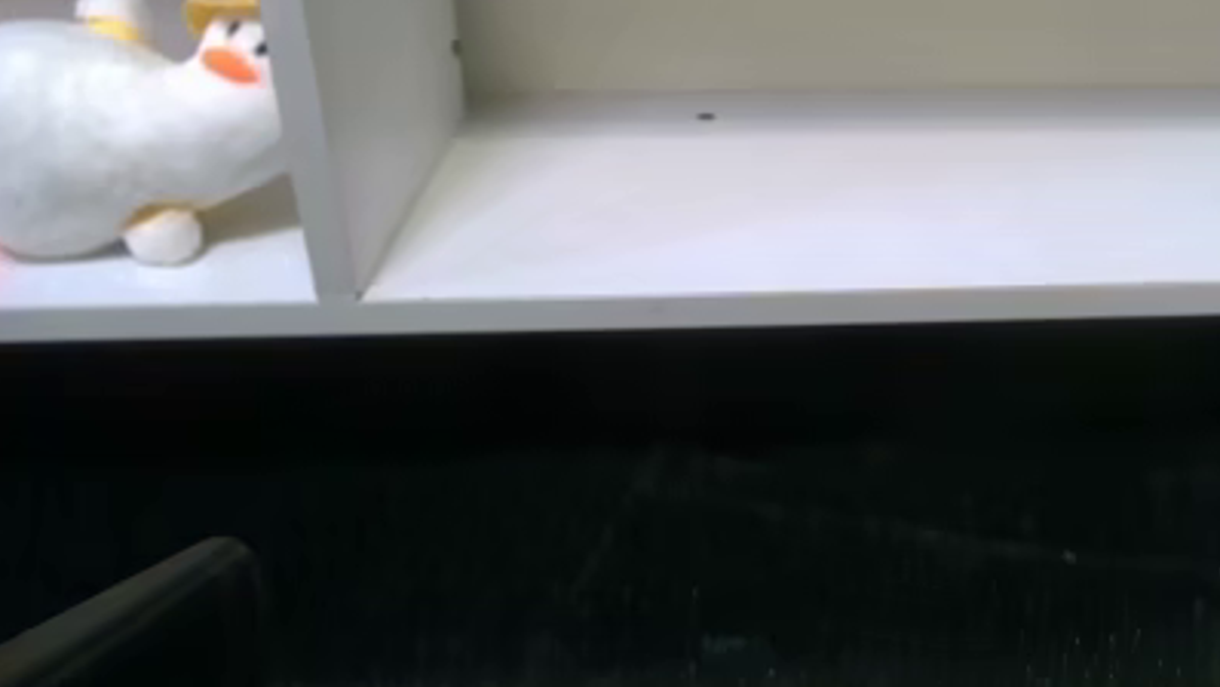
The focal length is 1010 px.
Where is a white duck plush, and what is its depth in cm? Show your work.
Pixel: (93, 136)
Edges: (23, 24), (27, 257)
Size in pixels = √((27 − 23)² + (257 − 24)²) = 233 px
Physical size ≈ 7.4 cm
Depth = focal length × physical size / size in pixels = 1010 × 7.4 / 233 = 32.1 cm
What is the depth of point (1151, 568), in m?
0.332
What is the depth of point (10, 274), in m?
0.321
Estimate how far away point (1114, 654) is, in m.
0.303
